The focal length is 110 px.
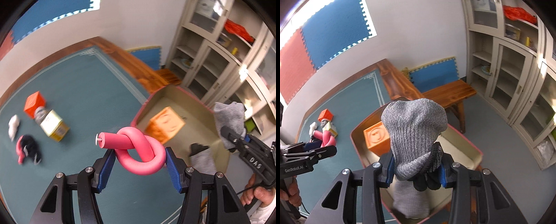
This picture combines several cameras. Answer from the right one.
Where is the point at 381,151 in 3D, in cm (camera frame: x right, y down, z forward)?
(-7.6, 7.5, 21.9)

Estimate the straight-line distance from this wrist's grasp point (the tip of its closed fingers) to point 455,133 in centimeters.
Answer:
9.3

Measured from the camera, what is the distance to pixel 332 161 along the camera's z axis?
25.1cm

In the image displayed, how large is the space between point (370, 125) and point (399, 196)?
0.627 ft

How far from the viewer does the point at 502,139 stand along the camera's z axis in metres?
0.85

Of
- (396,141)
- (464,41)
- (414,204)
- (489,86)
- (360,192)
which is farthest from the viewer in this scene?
(489,86)

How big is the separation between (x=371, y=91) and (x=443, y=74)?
873 mm

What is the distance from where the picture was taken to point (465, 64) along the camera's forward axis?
114.4 centimetres

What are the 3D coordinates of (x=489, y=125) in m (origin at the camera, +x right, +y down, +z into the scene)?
(0.844, 0.088, 0.996)

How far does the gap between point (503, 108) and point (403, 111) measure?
1.36 metres

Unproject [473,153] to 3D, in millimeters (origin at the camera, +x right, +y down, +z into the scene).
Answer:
(106, 65, 168)

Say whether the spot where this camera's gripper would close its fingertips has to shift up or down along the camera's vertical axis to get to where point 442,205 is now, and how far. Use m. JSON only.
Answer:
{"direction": "down", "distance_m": 0.116}

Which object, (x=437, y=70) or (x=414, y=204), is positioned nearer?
(x=414, y=204)

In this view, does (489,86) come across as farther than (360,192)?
Yes

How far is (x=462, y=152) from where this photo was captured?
0.676 ft

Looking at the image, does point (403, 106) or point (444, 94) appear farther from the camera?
point (444, 94)

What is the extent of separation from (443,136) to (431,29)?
0.98 meters

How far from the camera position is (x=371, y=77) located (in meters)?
0.55

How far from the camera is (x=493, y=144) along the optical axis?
854mm

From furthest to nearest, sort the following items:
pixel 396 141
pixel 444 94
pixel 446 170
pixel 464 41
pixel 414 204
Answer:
pixel 464 41 → pixel 444 94 → pixel 414 204 → pixel 396 141 → pixel 446 170

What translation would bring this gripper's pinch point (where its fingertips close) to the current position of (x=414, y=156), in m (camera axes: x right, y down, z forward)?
(-0.002, -0.002, -0.039)

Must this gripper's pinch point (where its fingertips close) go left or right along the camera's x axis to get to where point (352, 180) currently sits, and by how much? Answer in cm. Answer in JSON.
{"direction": "left", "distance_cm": 5.1}

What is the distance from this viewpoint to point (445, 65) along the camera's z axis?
1005 millimetres

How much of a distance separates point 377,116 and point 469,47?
4.280 ft

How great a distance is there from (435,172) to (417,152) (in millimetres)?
28

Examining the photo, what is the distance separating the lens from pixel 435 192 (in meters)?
0.17

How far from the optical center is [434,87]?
1119mm
